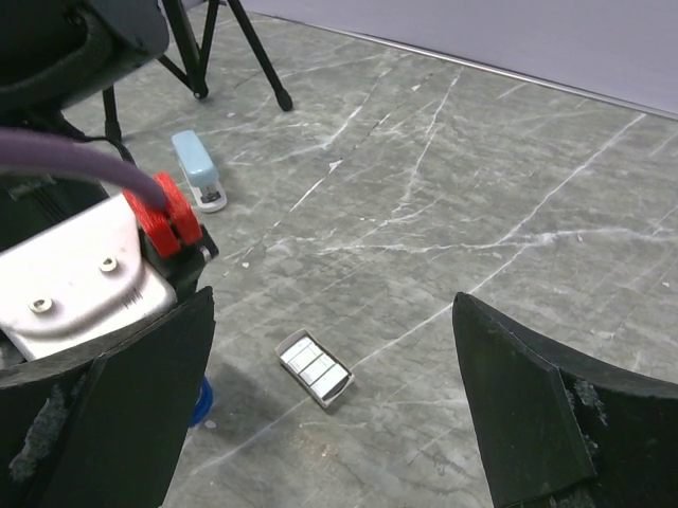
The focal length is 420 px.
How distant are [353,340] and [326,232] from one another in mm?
119

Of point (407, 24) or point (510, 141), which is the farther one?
point (407, 24)

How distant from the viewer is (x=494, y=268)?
0.372m

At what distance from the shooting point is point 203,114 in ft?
1.792

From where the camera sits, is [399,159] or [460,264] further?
[399,159]

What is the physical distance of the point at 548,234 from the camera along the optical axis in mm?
395

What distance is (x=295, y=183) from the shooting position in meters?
0.453

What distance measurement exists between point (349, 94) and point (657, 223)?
0.389 metres

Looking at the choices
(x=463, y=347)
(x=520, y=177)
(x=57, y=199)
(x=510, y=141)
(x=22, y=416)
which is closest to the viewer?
(x=22, y=416)

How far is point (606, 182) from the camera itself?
1.436ft

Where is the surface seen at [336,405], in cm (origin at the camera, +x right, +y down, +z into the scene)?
(-0.7, 11.0, 29.8)

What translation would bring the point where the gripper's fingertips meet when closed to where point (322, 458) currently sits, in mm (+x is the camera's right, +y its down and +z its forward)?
(-11, 119, 127)

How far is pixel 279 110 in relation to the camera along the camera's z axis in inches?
21.50

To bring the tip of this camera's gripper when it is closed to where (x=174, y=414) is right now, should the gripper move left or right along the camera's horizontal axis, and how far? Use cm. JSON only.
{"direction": "left", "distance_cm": 4.3}

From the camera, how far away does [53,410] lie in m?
0.069

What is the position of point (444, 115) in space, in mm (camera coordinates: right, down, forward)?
(124, -172, 526)

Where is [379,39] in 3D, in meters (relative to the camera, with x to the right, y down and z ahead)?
(0.054, -0.349, 0.681)

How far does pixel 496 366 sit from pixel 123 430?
0.089 meters

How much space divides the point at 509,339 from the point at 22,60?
0.181 meters

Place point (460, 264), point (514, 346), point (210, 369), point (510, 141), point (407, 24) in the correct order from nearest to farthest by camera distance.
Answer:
point (514, 346), point (210, 369), point (460, 264), point (510, 141), point (407, 24)

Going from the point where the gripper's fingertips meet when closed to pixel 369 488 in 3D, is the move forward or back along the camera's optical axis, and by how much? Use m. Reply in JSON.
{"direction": "forward", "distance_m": 0.114}

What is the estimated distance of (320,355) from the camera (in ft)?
1.020

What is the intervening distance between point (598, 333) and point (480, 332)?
0.266 metres

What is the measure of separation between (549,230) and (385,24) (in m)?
0.469

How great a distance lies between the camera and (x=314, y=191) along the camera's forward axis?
1.458 feet

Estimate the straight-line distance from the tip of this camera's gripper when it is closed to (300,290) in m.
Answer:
0.217

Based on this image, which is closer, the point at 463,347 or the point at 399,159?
the point at 463,347
